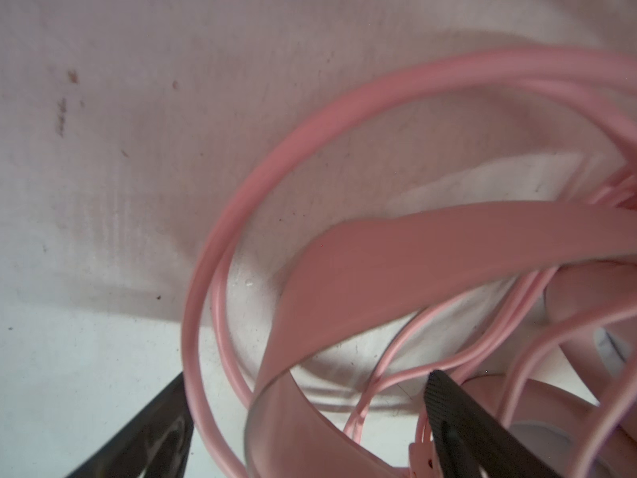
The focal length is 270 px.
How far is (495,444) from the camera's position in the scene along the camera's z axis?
6.2cm

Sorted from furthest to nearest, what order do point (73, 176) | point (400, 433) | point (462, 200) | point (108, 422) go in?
point (400, 433), point (108, 422), point (462, 200), point (73, 176)

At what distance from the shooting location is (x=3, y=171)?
0.247ft

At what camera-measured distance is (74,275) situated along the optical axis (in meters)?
0.093

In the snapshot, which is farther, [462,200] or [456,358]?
[456,358]

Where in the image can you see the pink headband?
[423, 248]

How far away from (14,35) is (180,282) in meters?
0.077

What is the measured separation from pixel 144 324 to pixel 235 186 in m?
0.067

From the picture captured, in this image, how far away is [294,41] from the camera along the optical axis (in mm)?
74

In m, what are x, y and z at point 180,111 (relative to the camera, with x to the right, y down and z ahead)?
(-0.040, -0.035, 0.077)

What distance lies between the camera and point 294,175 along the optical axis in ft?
0.298

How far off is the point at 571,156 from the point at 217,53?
132mm

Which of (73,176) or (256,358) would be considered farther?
(256,358)

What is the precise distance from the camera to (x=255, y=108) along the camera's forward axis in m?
0.080

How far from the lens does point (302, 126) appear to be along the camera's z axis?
8.3cm

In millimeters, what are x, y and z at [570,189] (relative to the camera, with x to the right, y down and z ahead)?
(104, -19, 113)

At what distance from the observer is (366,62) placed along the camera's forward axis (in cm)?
7.9

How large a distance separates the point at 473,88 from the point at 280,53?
0.062m
